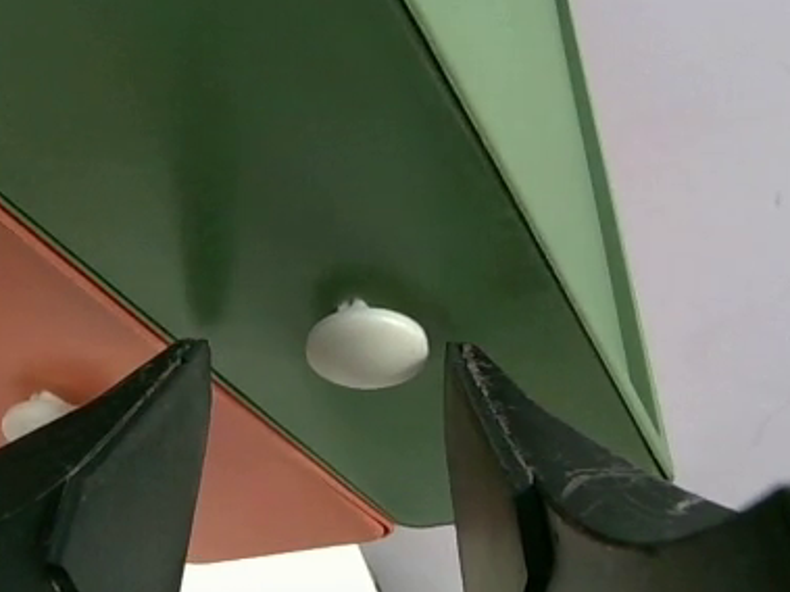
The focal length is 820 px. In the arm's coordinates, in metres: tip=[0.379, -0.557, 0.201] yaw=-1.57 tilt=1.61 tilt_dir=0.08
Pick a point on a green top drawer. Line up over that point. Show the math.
Green top drawer: pixel (134, 9)
Where the gripper would land: (323, 358)
Offset right in the image ≈ -0.071 m
Offset up in the image ≈ -0.001 m
Image right, in the arm's axes = (cos(yaw), sin(yaw)) = (cos(-1.57), sin(-1.57)) = (0.001, -1.000)
Image up, in the arm's axes = (-sin(yaw), cos(yaw)) = (1.000, 0.001)
Move = offset right × image right + offset up × image up = -0.071 × (0.001, -1.000) + (-0.001) × (1.000, 0.001) = (-0.001, 0.071) m
New position = tip + move = (0.379, -0.557) + (-0.001, 0.071) = (0.378, -0.486) m
Length of the move = √((-0.001)² + 0.071²) = 0.071 m
Lined up to begin with (within 0.02 m)? 0.071 ≥ 0.02, so no
